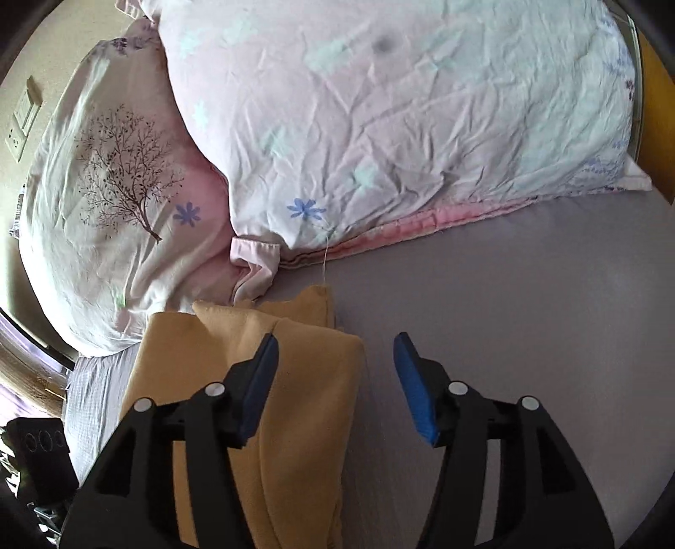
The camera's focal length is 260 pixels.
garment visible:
Yes
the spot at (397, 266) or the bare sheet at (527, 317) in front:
The bare sheet at (527, 317)
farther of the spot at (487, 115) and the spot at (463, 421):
The spot at (487, 115)
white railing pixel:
White railing not found
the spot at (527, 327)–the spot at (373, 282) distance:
4.9 inches
